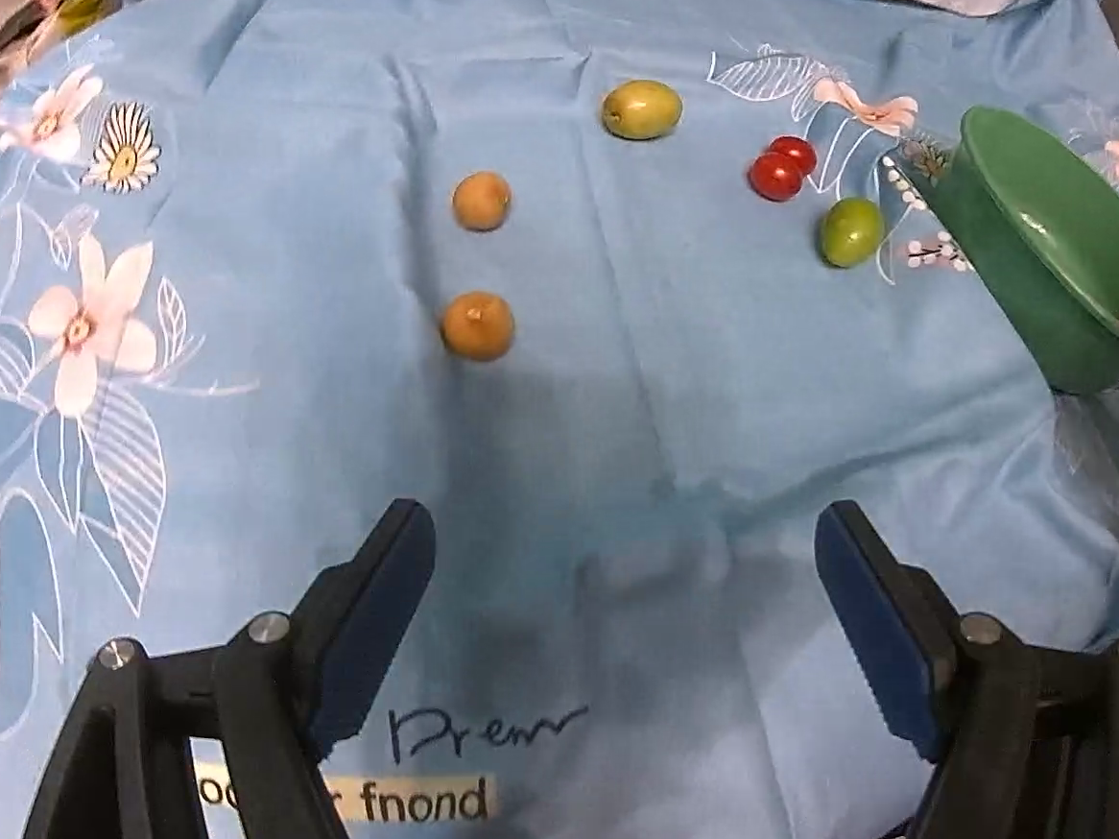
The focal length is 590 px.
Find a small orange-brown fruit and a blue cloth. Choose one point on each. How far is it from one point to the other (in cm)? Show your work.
Small orange-brown fruit: pixel (478, 322), depth: about 20.7 cm
Blue cloth: pixel (175, 370), depth: about 18.0 cm
Gap across the image: about 12.6 cm
Depth gap = 20.7 - 18.0 = 2.7 cm
Total distance = sqrt(gap across the image^2 + depth gap^2) = sqrt(12.6^2 + 2.7^2) = 12.9 cm
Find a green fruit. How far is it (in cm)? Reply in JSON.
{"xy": [638, 109], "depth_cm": 30.5}
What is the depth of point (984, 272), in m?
0.278
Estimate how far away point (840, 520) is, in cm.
10.0
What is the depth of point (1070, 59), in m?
0.602
